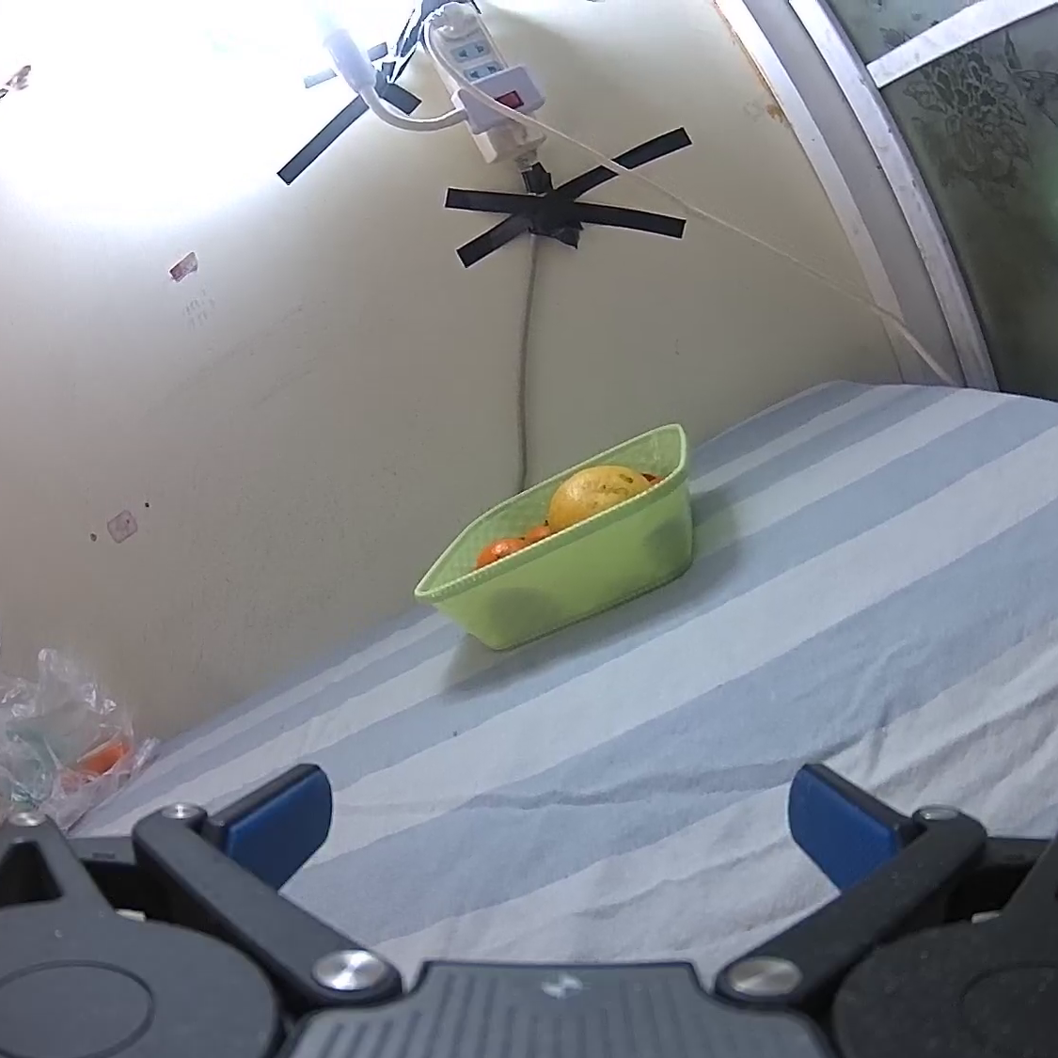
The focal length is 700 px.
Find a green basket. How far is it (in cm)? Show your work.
Pixel: (628, 549)
Endpoints: (438, 609), (689, 492)
Span in the image = √((689 − 438)² + (609 − 492)²) = 277 px
Actual span ≈ 15.2 cm
Depth = focal length × actual span / span in the image = 700 × 15.2 / 277 = 38.4 cm
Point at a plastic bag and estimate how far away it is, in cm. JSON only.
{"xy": [54, 745], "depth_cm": 60.0}
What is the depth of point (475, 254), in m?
0.545
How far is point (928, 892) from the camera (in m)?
0.065
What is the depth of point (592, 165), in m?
0.524
